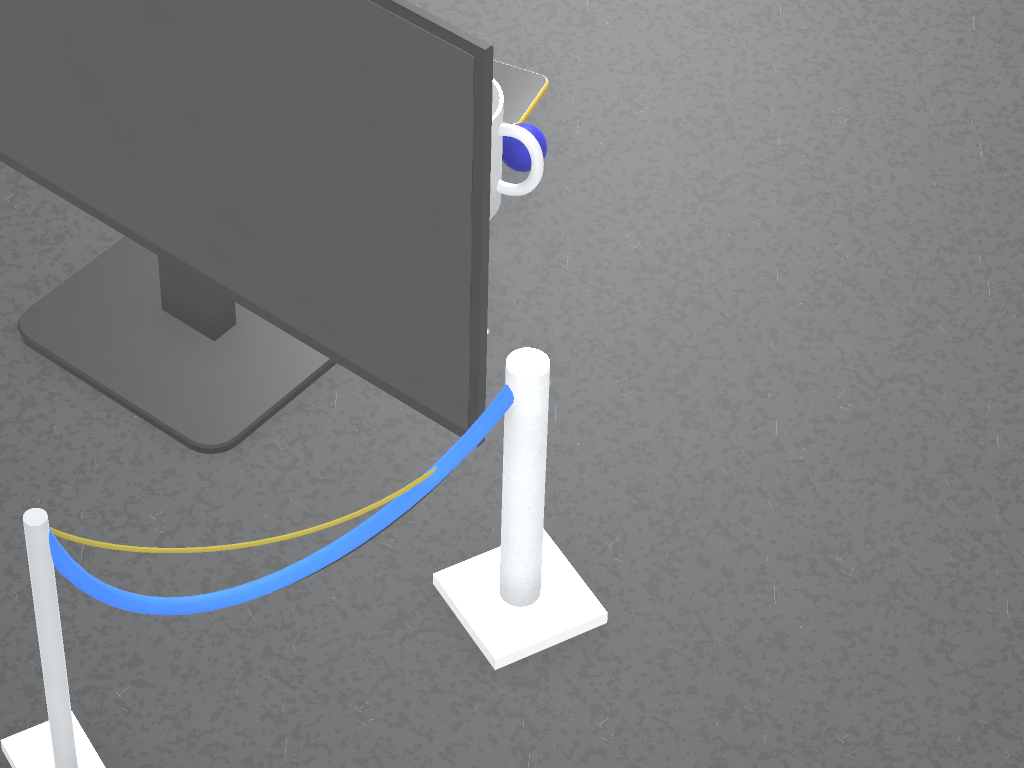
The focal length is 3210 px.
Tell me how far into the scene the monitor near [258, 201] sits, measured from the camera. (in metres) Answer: 2.31 m.
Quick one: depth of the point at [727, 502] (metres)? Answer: 2.38 m.
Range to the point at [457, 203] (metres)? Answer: 2.15 m.
